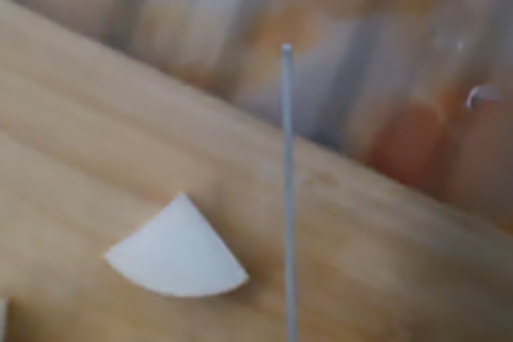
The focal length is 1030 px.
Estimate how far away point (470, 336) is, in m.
0.328
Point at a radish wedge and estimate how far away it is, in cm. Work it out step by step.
Pixel: (176, 261)
Edges: (146, 227), (200, 294)
Size in the image = √((200 - 146)² + (294 - 227)²) = 86 px
Actual size ≈ 2.7 cm
Distance = focal length · actual size / size in the image = 1030 · 2.7 / 86 = 32.3 cm
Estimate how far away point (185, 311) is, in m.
0.329
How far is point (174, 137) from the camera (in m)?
0.333
